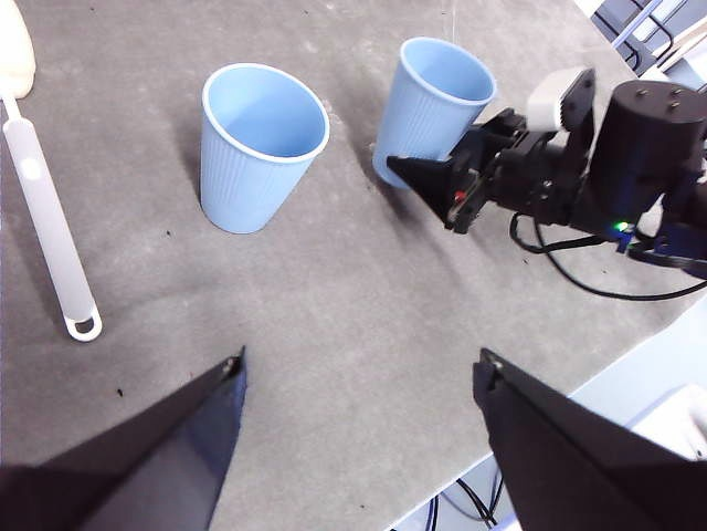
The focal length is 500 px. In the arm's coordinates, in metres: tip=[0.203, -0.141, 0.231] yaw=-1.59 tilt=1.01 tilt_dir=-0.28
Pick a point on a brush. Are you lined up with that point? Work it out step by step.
Brush: pixel (44, 221)
Going straight down, the gripper lands at: (221, 506)
Offset right in the image ~ -0.140 m
Offset up in the image ~ 0.154 m
Image right, in the arm's axes = (cos(yaw), sin(yaw)) = (cos(-1.59), sin(-1.59)) = (-0.019, -1.000)
Image up, in the arm's axes = (-sin(yaw), cos(yaw)) = (1.000, -0.019)
Move = offset right * image right + offset up * image up = -0.140 * (-0.019, -1.000) + 0.154 * (1.000, -0.019) = (0.157, 0.137) m
Goal = tip + move = (0.203, -0.141) + (0.157, 0.137) = (0.360, -0.004) m
Length of the move = sqrt(0.157**2 + 0.137**2) = 0.208 m
Lined up (within 0.02 m)? 0.208 >= 0.02, so no
